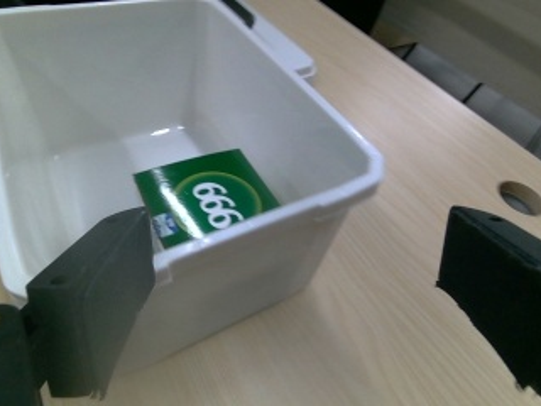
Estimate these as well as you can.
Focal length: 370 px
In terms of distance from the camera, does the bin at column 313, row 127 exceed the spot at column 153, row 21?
no
